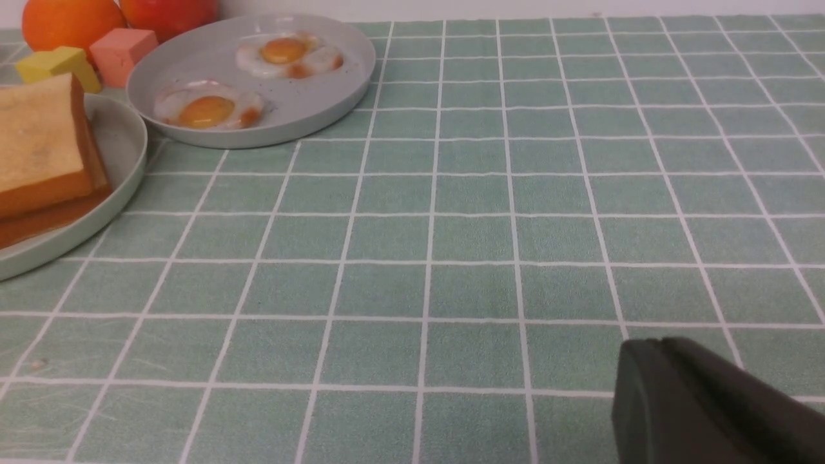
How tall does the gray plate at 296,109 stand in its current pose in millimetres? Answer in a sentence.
Its top is 22 mm up.
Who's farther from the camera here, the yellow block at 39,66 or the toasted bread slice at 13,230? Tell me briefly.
Farther: the yellow block
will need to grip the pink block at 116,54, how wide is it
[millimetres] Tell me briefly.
49 mm or so.
